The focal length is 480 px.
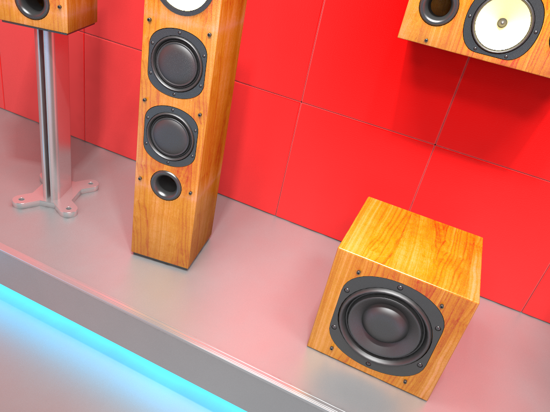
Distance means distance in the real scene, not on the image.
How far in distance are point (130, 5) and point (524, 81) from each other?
1.45 metres

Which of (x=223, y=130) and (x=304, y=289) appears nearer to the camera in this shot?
(x=223, y=130)

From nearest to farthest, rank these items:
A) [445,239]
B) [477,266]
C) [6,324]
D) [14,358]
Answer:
1. [477,266]
2. [445,239]
3. [14,358]
4. [6,324]

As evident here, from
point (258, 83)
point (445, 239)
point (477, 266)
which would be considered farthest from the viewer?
point (258, 83)

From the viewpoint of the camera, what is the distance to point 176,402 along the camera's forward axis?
4.72 ft

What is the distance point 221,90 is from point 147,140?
262mm

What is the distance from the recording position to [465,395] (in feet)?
4.43

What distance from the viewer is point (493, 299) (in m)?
1.77

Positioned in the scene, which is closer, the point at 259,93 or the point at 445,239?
the point at 445,239

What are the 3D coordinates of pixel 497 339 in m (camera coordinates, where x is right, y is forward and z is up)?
(0.74, 1.59, -0.45)

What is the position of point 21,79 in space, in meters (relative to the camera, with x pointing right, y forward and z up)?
(-1.20, 2.26, 0.60)

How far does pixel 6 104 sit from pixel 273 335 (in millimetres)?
1859

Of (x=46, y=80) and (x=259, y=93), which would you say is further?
(x=259, y=93)

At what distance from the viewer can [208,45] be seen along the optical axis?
122 centimetres

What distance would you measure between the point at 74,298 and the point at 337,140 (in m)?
1.04

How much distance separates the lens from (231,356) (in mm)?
1307

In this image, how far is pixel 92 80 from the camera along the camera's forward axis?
209 centimetres

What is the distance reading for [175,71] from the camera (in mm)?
1267

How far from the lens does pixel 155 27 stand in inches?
48.5

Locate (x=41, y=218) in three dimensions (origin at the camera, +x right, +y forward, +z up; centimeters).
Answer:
(-82, 168, -4)

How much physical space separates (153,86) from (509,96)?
108 centimetres

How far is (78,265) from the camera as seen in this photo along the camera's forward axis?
4.94ft

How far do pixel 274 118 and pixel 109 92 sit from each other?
0.78 metres
